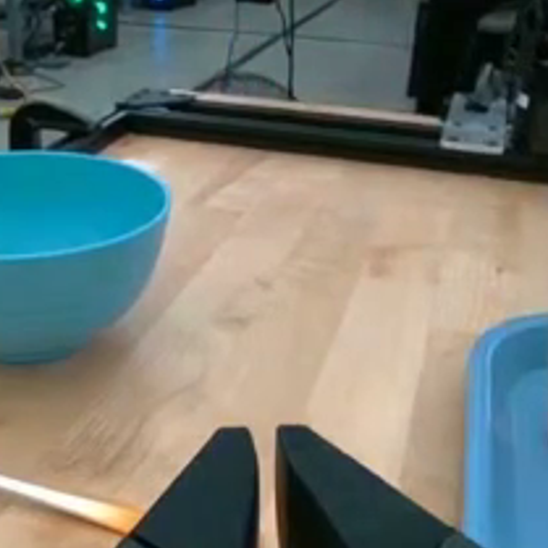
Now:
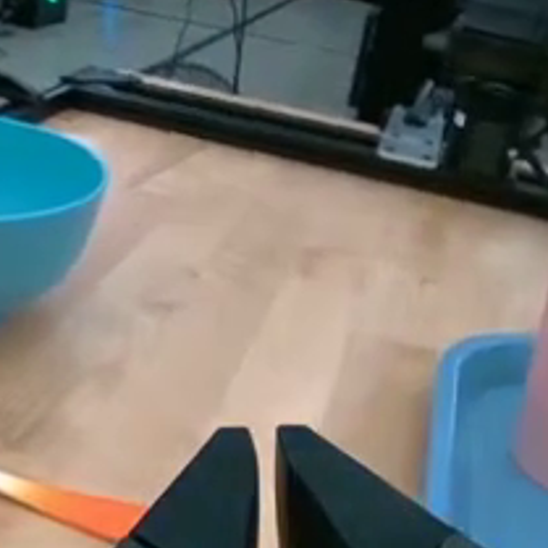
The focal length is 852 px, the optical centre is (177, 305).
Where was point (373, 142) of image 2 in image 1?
[435, 134]
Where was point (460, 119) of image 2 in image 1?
[523, 100]
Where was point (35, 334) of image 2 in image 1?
[115, 360]
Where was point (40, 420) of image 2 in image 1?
[127, 445]
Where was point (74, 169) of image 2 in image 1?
[136, 194]
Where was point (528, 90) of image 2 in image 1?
out of view
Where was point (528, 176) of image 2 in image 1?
out of view
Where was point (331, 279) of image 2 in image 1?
[405, 277]
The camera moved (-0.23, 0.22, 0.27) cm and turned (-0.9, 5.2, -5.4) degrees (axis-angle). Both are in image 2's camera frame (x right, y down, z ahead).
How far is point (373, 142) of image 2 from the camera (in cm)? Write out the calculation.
Match in image 1: (435, 134)
Lens distortion: small
Corrected for the turn = (435, 134) rotated by (0.9, -5.2, 5.4) degrees = (368, 145)
Disparity in x = 368 − 373 = -5 px, too small to triangulate
Depth ≈ 80.1 cm
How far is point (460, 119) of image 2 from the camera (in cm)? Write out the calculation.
Match in image 1: (523, 100)
Lens distortion: small
Corrected for the turn = (523, 100) rotated by (0.9, -5.2, 5.4) degrees = (455, 122)
Disparity in x = 455 − 460 = -5 px, too small to triangulate
Depth ≈ 72.1 cm
